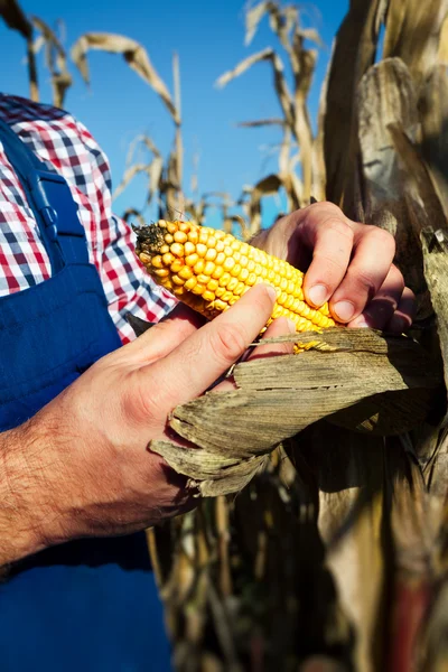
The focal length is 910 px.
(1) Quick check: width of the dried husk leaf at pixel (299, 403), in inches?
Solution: 2.0 in
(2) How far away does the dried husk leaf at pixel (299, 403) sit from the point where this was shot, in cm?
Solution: 52.6 cm
